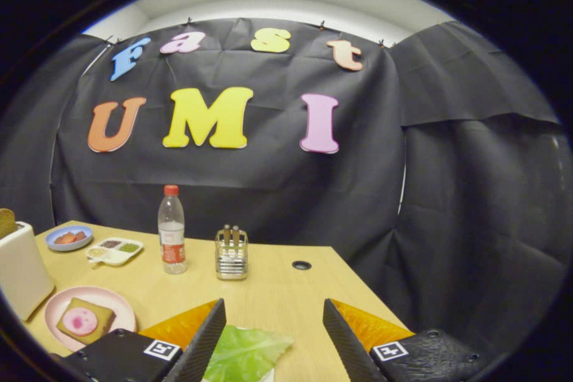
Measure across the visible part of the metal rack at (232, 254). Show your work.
True size ≈ 7.5 cm
Opposite edges: (215, 252), (247, 252)
Size in pixels = 247 − 215 = 32 px
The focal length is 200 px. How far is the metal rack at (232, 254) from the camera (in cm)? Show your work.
Distance = focal length × true size ÷ size in pixels = 200 × 7.5 ÷ 32 = 46.9 cm
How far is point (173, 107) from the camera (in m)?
0.653
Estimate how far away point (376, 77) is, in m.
0.715
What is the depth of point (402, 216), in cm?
80.9
